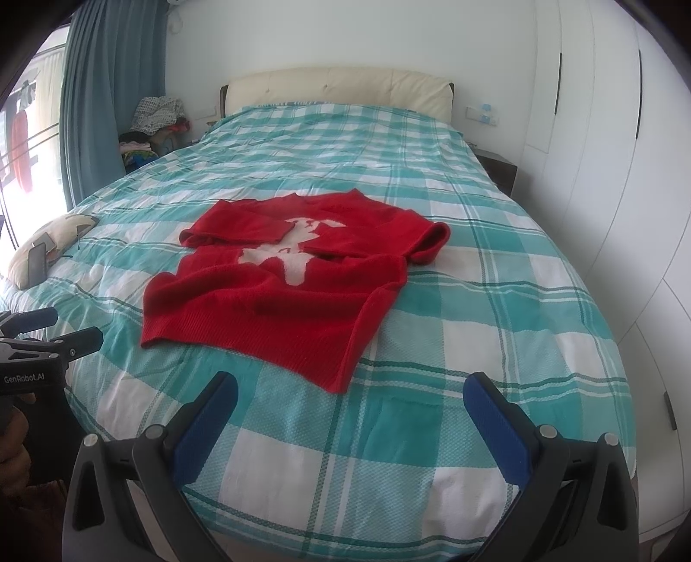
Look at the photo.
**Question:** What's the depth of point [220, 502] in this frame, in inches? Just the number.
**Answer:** 5.9

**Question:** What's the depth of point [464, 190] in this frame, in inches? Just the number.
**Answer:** 24.3

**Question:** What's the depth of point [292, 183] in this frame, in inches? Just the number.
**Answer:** 24.2

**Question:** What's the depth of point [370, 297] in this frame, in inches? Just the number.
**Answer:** 11.0

